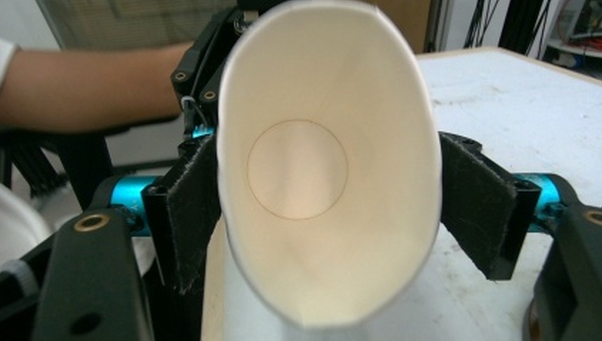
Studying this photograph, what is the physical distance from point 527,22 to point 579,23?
85.80 inches

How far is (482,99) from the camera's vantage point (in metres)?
0.414

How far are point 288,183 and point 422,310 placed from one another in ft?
0.359

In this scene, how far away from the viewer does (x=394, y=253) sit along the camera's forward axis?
0.334 ft

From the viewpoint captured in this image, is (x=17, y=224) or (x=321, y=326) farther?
(x=17, y=224)

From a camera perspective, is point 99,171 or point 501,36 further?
point 501,36

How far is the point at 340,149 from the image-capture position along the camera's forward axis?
163mm

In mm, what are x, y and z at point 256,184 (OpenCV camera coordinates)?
(-23, 7, 162)

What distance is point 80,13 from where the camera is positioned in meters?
1.649

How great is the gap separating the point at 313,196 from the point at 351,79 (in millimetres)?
68

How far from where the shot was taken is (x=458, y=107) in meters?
0.398

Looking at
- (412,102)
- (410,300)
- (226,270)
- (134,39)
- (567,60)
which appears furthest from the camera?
(567,60)

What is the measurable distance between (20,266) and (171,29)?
2070mm

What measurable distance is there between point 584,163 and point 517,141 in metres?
0.057

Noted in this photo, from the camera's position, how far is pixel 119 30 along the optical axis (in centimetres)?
174.7

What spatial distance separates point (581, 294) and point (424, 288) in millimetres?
142

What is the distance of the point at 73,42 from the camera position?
1706 millimetres

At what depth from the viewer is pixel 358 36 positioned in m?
0.097

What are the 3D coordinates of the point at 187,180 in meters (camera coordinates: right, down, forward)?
(-0.030, 0.003, 0.082)

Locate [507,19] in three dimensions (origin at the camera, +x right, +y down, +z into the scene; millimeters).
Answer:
(866, -636, 1291)

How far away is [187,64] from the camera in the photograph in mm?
149

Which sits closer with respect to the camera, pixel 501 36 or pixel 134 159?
pixel 501 36

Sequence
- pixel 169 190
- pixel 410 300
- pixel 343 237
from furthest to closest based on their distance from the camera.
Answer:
pixel 410 300, pixel 343 237, pixel 169 190
